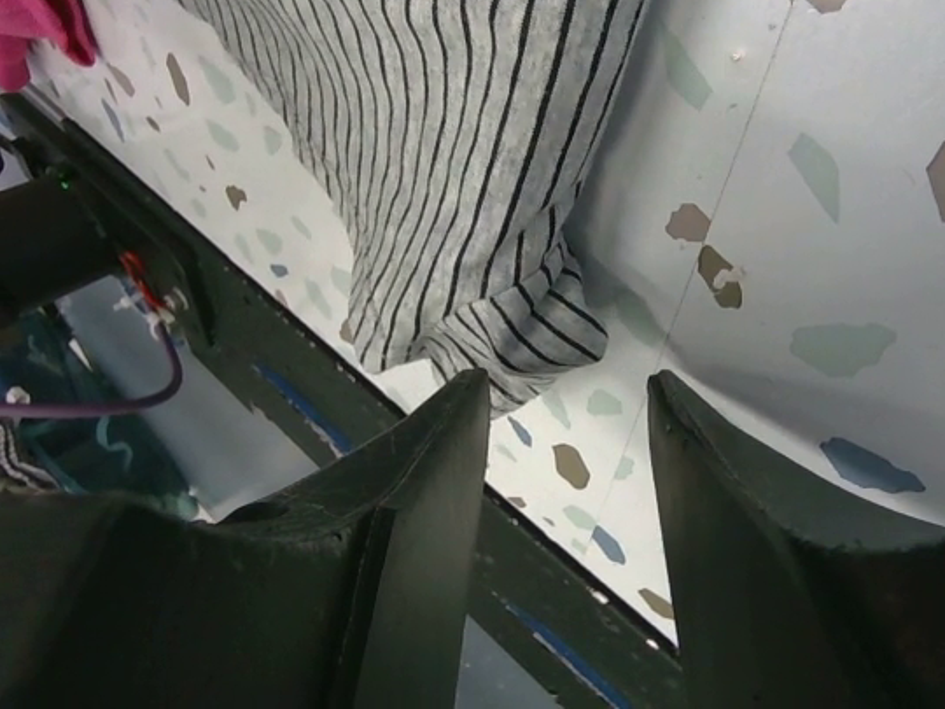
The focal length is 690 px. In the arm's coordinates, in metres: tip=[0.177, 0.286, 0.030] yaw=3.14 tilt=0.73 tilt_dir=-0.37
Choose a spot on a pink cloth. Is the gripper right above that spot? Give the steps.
Pink cloth: pixel (39, 0)
Where the gripper would land: (601, 353)
Gap right in the picture ≈ -0.270 m
Gap up in the picture ≈ 0.040 m
Picture right, in the arm's axes = (cos(yaw), sin(yaw)) = (cos(3.14), sin(3.14)) = (-1.000, 0.002)
Picture up, in the arm's axes = (-sin(yaw), cos(yaw)) = (-0.002, -1.000)
Move = gap right * picture right + gap up * picture up = -0.270 * (-1.000, 0.002) + 0.040 * (-0.002, -1.000) = (0.270, -0.041) m
Target = tip + move = (0.177, 0.286) + (0.270, -0.041) = (0.447, 0.245) m
Distance to move = sqrt(0.270^2 + (-0.041)^2) = 0.273 m
Lined up (within 0.02 m)? 0.273 >= 0.02, so no
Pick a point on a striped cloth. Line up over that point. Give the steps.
Striped cloth: pixel (436, 21)
Where the gripper would land: (601, 353)
Gap right in the picture ≈ -0.036 m
Gap up in the picture ≈ 0.068 m
Picture right, in the arm's axes = (cos(yaw), sin(yaw)) = (cos(3.14), sin(3.14)) = (-1.000, 0.002)
Picture up, in the arm's axes = (-sin(yaw), cos(yaw)) = (-0.002, -1.000)
Move = gap right * picture right + gap up * picture up = -0.036 * (-1.000, 0.002) + 0.068 * (-0.002, -1.000) = (0.036, -0.068) m
Target = tip + move = (0.177, 0.286) + (0.036, -0.068) = (0.213, 0.218) m
Distance to move = sqrt(0.036^2 + (-0.068)^2) = 0.077 m
Lined up before moving (within 0.02 m)? 0.077 >= 0.02, so no
